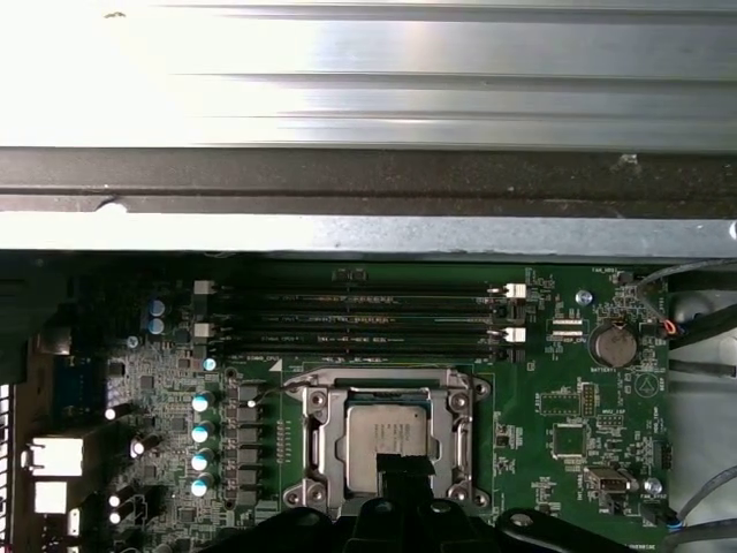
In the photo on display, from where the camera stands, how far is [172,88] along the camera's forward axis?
256 mm

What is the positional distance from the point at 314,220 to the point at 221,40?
225 mm

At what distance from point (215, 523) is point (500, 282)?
0.617ft

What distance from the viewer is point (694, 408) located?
0.243 meters

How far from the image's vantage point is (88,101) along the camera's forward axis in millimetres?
257

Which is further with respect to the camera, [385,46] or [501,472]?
[385,46]

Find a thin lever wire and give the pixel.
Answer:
(305, 381)

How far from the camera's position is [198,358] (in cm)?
22.8

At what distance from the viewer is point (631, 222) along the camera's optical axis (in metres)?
0.082

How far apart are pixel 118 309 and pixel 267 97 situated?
140 mm

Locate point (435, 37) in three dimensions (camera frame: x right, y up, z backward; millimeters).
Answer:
(38, 137, -253)

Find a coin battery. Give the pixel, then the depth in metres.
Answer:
[610,343], 0.223 metres

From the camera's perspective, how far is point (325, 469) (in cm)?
22.1

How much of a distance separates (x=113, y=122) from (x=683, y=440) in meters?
0.362

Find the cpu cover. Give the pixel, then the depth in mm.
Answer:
(313, 442), 225 mm

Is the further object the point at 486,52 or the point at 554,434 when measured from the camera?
the point at 486,52

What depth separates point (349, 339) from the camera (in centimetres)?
22.8

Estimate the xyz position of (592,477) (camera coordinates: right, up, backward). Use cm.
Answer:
(11.0, -9.6, -22.3)

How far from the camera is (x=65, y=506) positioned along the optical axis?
202 mm

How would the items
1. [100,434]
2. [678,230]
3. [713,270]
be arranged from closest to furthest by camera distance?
[678,230] < [100,434] < [713,270]
